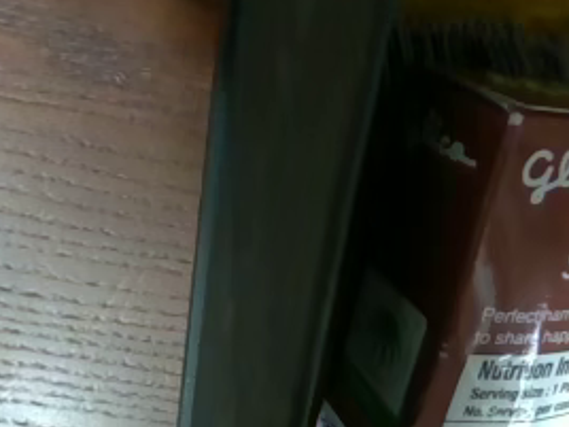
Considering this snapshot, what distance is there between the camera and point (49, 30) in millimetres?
131

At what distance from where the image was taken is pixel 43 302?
0.482ft

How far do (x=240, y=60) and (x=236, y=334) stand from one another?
0.052 metres

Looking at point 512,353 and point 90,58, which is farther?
point 90,58

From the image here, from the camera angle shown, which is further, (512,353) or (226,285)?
(226,285)

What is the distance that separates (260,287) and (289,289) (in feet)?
0.055

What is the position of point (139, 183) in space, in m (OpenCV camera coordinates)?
(-0.030, -0.006, 0.144)

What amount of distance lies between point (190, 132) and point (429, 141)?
0.071 metres

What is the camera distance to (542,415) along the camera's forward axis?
90 millimetres

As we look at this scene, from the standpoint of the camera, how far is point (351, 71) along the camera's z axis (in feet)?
0.241

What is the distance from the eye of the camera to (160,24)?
0.135 metres

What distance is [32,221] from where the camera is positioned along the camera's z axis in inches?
5.56

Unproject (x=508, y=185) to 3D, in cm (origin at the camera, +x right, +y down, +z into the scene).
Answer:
(2.4, -0.3, 7.5)

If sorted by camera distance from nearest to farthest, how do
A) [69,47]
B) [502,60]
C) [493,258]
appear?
1. [493,258]
2. [502,60]
3. [69,47]

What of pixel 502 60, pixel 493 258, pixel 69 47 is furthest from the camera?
pixel 69 47

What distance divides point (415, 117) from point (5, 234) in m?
0.094

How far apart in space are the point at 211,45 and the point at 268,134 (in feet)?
0.129

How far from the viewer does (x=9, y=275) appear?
14.3 cm

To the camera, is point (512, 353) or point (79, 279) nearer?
point (512, 353)

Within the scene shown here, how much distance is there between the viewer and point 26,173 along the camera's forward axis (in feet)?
0.453

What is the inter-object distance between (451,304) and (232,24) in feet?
0.261

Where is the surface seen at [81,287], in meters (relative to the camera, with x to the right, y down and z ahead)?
(-0.044, 0.016, 0.148)

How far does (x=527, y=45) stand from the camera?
4.63 inches
